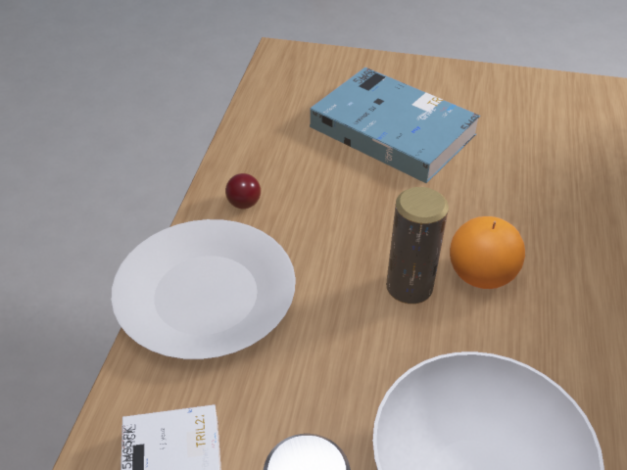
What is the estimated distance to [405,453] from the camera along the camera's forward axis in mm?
668

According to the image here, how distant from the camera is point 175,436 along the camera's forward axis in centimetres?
66.3

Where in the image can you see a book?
[395, 123]

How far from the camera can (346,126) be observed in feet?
3.240

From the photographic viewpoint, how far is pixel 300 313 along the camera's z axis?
0.801m

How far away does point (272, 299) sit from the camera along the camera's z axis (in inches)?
31.46

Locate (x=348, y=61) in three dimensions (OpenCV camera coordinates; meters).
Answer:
(0.055, -0.276, 1.157)

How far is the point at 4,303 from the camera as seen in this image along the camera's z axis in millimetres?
1587

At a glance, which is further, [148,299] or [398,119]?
[398,119]

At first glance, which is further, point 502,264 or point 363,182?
point 363,182

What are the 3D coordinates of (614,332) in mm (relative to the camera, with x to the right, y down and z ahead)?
(325, 105, 785)

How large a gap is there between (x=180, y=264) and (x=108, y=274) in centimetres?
86.1

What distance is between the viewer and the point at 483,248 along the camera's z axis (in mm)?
777

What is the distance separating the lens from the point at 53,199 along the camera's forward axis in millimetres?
1821

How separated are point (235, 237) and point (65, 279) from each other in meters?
0.908

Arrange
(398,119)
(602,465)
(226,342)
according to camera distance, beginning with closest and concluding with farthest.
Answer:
(602,465), (226,342), (398,119)

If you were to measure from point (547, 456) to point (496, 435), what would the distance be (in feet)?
0.163

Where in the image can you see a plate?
(203, 289)

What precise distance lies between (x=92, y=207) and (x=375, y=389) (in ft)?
4.098
